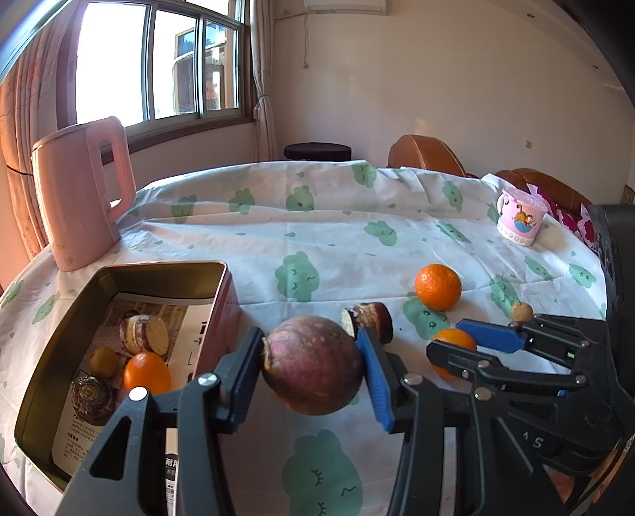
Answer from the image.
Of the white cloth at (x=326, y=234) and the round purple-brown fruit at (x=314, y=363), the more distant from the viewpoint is the white cloth.
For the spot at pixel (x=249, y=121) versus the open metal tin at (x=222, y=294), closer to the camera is the open metal tin at (x=222, y=294).
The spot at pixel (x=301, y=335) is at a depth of 9.6 cm.
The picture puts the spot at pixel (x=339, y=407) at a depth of 9.1 cm.
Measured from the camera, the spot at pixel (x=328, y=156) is 182.8 cm away.
